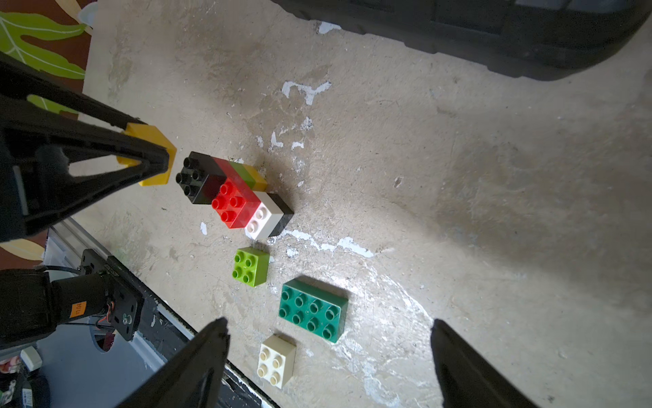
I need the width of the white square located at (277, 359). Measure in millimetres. Maybe 37 mm.
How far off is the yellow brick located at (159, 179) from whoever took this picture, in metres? It's 0.178 m away.
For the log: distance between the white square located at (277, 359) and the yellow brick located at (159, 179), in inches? That's roughly 7.3 in.
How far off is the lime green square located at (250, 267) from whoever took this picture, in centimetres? 24.2 cm or so.
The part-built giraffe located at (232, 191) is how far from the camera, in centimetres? Somewhere near 20.8 cm.
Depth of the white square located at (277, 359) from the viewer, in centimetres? Somewhere near 22.4 cm.
